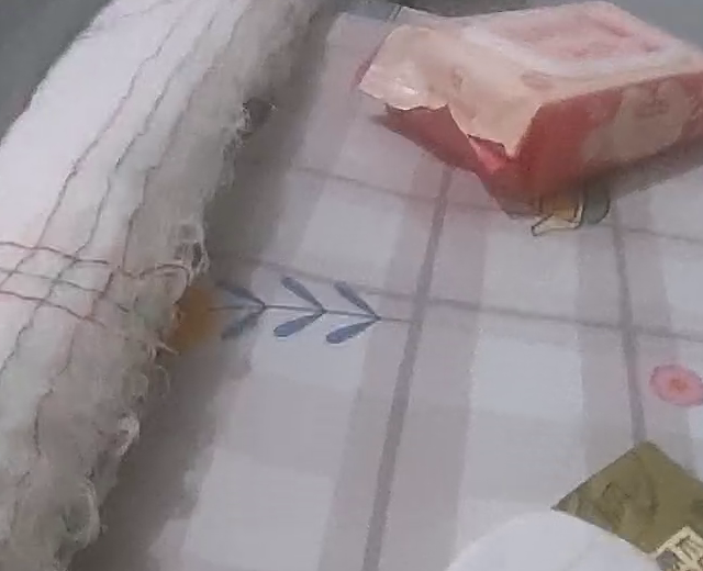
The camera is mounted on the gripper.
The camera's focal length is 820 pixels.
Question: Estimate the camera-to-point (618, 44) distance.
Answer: around 0.402 m

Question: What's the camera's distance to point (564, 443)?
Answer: around 0.250 m

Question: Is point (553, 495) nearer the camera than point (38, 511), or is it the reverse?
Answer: point (38, 511)

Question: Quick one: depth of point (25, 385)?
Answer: around 0.192 m

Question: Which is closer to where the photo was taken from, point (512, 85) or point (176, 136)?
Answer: point (176, 136)

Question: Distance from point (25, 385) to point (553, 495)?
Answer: around 0.152 m

